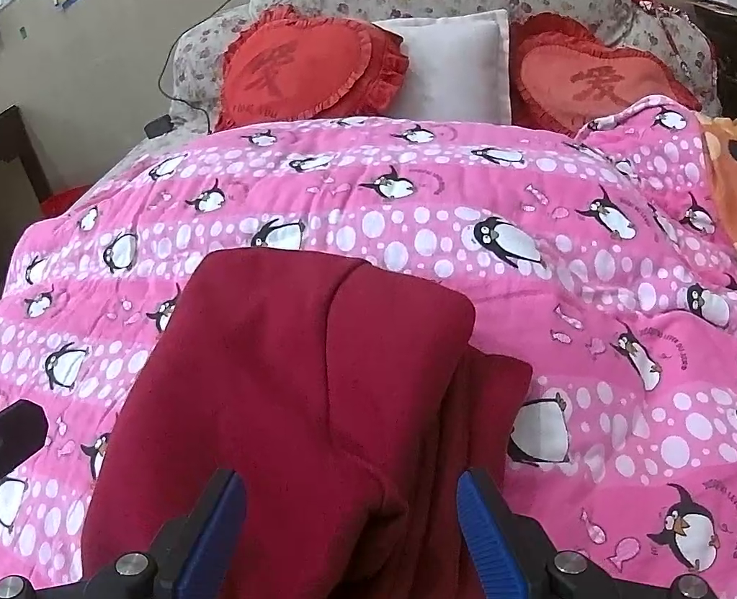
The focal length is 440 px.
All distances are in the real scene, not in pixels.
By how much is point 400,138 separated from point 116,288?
33.3 centimetres

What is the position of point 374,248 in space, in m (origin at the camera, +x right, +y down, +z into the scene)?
(0.005, -0.038, 0.330)

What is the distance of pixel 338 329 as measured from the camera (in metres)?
0.223

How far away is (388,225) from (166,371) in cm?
19.3

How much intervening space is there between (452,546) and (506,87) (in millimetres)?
840

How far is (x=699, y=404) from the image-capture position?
8.67 inches

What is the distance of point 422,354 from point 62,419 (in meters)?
0.289

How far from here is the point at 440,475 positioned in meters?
0.180

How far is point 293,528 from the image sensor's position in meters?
0.147

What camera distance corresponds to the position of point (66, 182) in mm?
1500

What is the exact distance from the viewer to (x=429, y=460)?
0.178 metres

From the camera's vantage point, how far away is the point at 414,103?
73.4cm

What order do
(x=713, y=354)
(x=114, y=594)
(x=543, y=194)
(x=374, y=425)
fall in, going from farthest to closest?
(x=543, y=194) → (x=713, y=354) → (x=374, y=425) → (x=114, y=594)

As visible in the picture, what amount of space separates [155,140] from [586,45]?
0.991 m

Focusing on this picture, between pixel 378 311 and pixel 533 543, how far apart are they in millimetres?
160

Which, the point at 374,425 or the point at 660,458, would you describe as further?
the point at 660,458

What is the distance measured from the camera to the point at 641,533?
0.176 m

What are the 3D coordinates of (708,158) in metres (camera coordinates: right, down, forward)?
(0.373, -0.172, 0.367)

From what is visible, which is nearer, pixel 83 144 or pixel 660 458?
pixel 660 458

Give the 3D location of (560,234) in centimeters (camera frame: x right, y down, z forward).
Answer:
(15.0, -5.4, 32.3)

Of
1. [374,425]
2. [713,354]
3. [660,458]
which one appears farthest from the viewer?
[713,354]

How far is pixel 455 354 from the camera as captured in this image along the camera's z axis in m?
0.209

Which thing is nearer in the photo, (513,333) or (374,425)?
(374,425)
